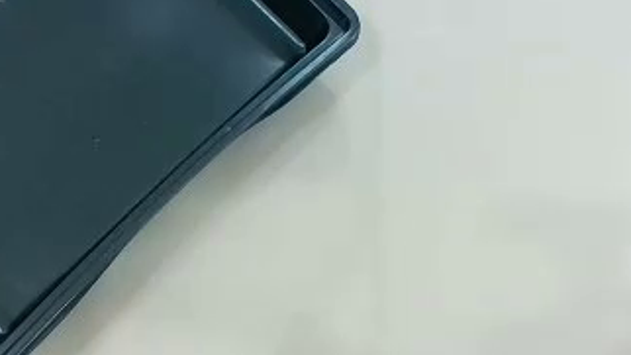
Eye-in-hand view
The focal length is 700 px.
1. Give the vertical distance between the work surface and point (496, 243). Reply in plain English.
It's 0mm up.
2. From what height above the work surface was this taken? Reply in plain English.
The camera is at 264mm.
